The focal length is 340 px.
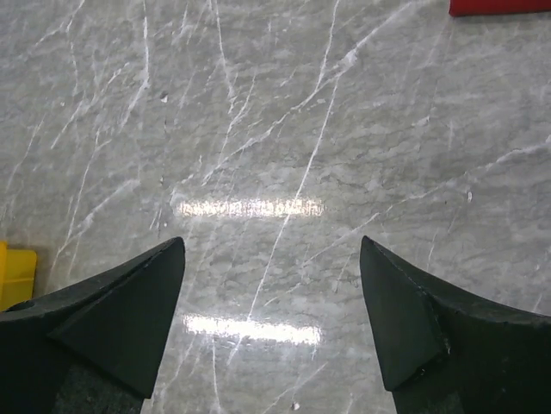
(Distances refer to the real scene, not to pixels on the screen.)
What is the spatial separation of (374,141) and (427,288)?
272mm

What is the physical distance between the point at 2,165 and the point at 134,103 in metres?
0.25

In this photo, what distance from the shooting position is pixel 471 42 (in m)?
0.32

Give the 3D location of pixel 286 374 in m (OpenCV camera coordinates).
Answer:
(0.004, 0.172, 0.342)

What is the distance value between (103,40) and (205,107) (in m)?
0.21

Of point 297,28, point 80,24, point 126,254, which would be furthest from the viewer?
point 80,24

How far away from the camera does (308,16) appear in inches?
14.95

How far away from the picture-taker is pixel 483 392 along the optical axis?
0.06 meters

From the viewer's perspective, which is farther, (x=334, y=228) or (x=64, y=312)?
(x=334, y=228)

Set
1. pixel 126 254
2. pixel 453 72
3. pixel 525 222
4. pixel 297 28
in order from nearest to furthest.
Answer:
1. pixel 525 222
2. pixel 453 72
3. pixel 297 28
4. pixel 126 254

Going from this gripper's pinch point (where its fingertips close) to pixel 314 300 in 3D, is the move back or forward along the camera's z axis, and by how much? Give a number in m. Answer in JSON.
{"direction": "forward", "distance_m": 0.192}

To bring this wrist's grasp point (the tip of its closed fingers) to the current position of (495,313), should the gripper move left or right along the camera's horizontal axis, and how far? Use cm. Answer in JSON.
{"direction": "right", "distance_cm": 5.0}

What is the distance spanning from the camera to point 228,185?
386 mm

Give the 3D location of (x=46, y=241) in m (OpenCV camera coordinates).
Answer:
(-0.326, 0.050, 0.463)

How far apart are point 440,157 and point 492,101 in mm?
69

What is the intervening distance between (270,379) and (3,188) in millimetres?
482

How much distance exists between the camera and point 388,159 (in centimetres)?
33.5

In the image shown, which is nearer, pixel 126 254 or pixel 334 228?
pixel 334 228

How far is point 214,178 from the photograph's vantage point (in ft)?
1.29

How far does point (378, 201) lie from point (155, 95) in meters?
0.31

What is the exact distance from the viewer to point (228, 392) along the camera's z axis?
1.177ft

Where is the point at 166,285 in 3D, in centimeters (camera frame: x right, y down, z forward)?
(-4.3, 3.0, 12.7)

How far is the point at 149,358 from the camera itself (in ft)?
0.37

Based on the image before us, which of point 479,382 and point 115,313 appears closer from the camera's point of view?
point 479,382

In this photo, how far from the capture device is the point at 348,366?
325mm

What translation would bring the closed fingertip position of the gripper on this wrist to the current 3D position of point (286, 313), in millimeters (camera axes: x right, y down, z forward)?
(9, 93, 200)

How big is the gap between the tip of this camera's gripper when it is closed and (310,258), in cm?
20.5
